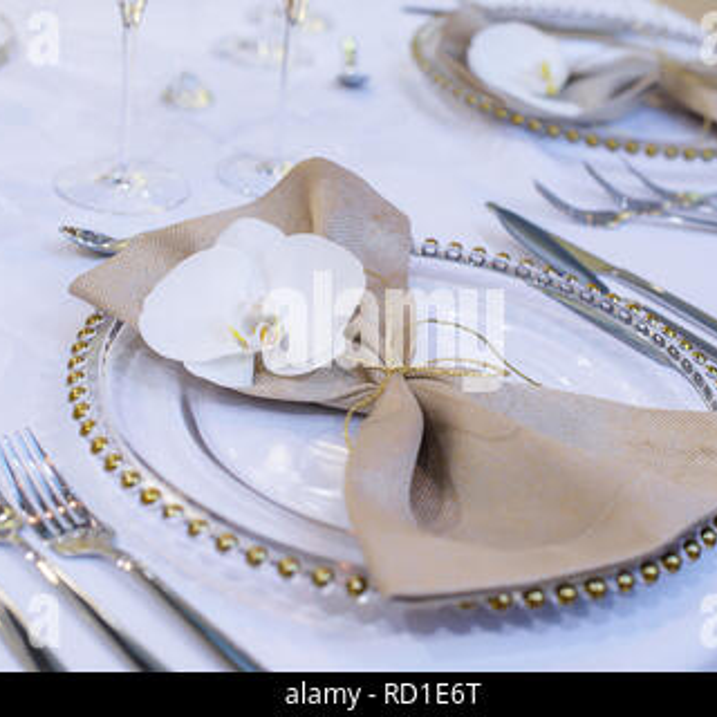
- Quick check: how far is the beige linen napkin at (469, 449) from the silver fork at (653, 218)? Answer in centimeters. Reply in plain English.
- Measured in 3D, the distance from the beige linen napkin at (469, 449) to the silver fork at (653, 218) is 32.5cm.
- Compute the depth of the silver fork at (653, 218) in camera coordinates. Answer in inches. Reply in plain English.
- Seen from the camera, the silver fork at (653, 218) lies at a depth of 38.4in.
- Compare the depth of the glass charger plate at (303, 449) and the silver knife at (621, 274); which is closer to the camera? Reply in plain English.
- Comparing the glass charger plate at (303, 449) with the silver knife at (621, 274), the nearer to the camera is the glass charger plate.
